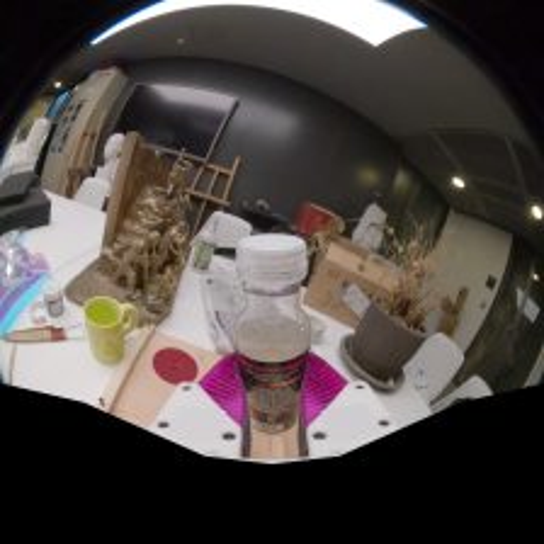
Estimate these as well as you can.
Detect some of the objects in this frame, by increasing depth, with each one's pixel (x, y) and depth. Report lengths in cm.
wooden board: [144, 394]; 25.0 cm
yellow-green mug: [108, 321]; 29.3 cm
bronze sculpture: [149, 256]; 42.8 cm
gray plant pot: [382, 346]; 49.3 cm
cardboard box: [343, 265]; 79.3 cm
white chair: [438, 360]; 100.0 cm
black television: [173, 120]; 170.3 cm
wooden easel: [224, 202]; 214.2 cm

